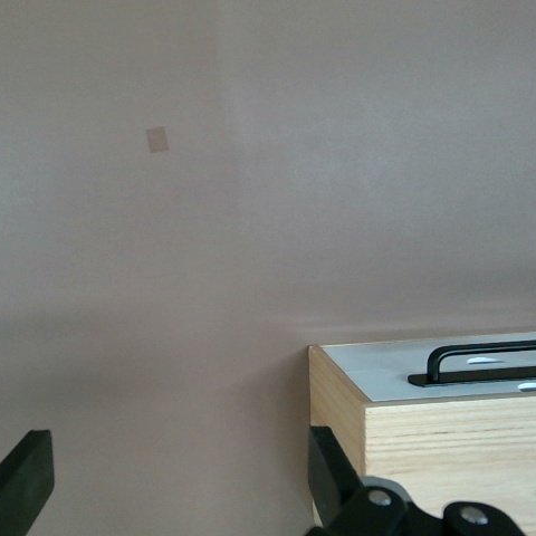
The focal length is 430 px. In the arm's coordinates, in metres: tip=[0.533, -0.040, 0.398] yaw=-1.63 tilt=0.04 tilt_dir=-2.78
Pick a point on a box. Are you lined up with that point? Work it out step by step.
Box: pixel (482, 441)
Going straight down, the gripper lands at: (197, 282)
Error right in the picture ≈ 0.252 m
Error up in the picture ≈ -0.118 m
Picture right, in the arm's axes = (cos(yaw), sin(yaw)) = (cos(-1.63), sin(-1.63)) = (-0.059, -0.998)
Picture up, in the arm's axes = (-sin(yaw), cos(yaw)) = (0.998, -0.059)
Move = error right · picture right + error up · picture up = 0.252 · (-0.059, -0.998) + (-0.118) · (0.998, -0.059) = (-0.133, -0.245) m
Target = tip + move = (0.533, -0.040) + (-0.133, -0.245) = (0.400, -0.285) m
Length of the move = √((-0.133)² + (-0.245)²) = 0.279 m
Lined up (within 0.02 m)? 0.279 ≥ 0.02, so no
